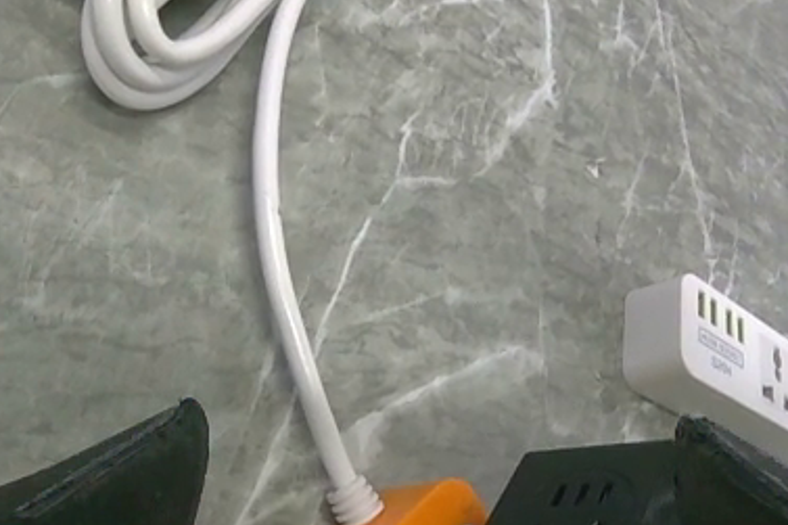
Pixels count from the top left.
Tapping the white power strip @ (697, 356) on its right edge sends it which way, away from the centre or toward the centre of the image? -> toward the centre
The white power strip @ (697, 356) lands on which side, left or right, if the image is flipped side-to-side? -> left
